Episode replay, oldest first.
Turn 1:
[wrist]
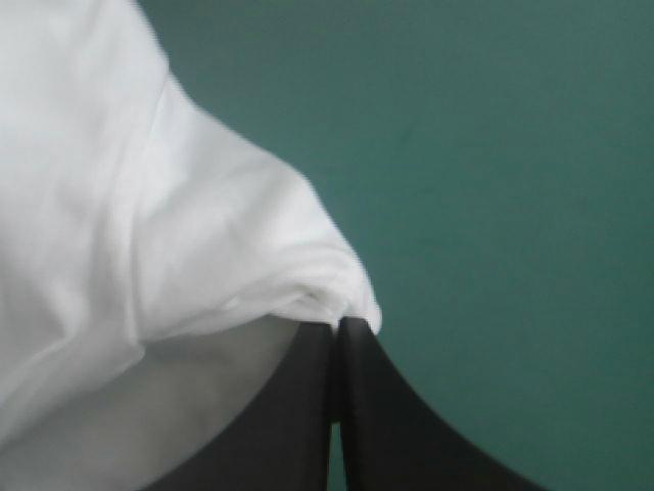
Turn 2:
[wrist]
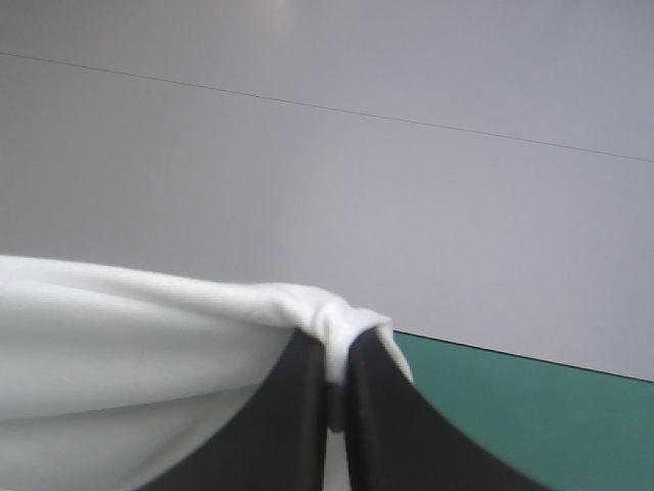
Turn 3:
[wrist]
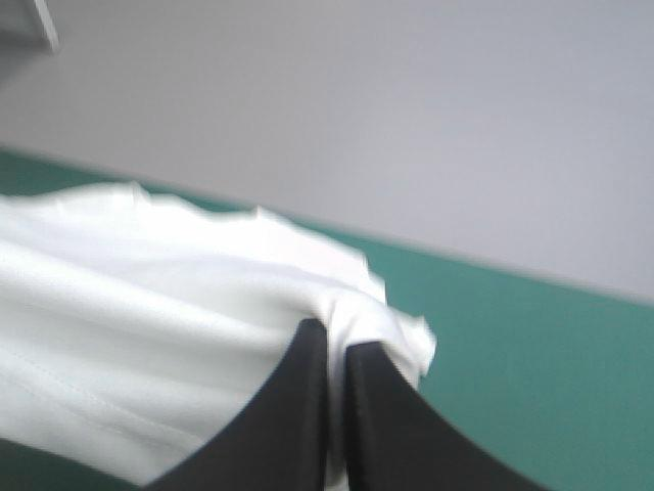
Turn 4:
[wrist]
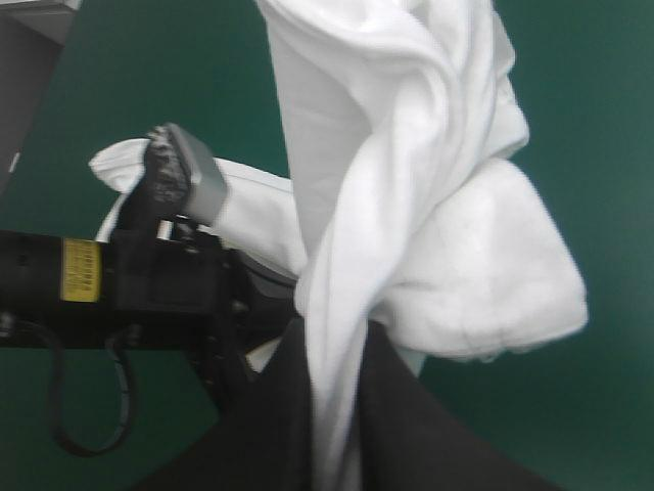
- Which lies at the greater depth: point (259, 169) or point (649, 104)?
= point (259, 169)
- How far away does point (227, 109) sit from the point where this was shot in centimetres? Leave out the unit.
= 46.4
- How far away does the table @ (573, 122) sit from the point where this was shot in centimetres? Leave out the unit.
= 28.3
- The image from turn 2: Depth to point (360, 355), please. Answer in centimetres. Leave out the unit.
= 9.8
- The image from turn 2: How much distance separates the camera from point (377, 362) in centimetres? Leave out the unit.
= 9.5
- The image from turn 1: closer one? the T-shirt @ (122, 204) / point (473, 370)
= T-shirt @ (122, 204)
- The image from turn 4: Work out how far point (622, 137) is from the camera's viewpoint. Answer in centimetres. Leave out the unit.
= 26.7
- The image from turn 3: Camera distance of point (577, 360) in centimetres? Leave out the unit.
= 54.7
